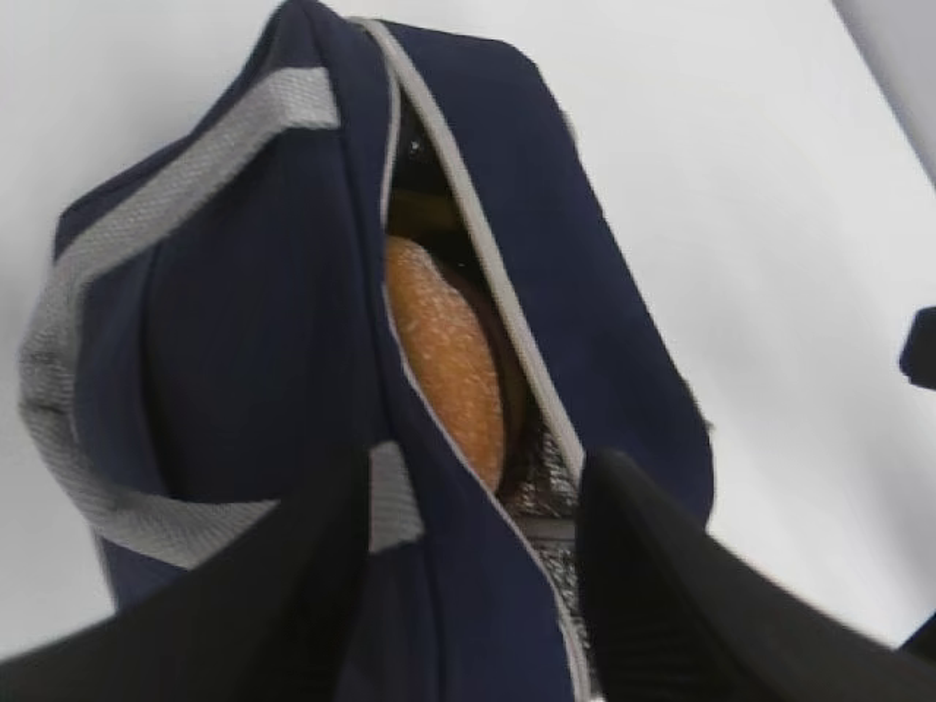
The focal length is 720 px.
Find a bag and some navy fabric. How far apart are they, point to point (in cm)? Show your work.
Bag: at (307, 544), depth ≈ 8.5 cm
Navy fabric: at (625, 395), depth ≈ 23.4 cm
Difference across the image ≈ 7.0 cm
Depth difference = 23.4 - 8.5 = 14.9 cm
Straight-line distance = √(difference across the image² + depth difference²) = √(7.0² + 14.9²) = 16.5 cm
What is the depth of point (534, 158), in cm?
25.1
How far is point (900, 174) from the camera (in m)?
0.673
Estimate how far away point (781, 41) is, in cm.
66.0
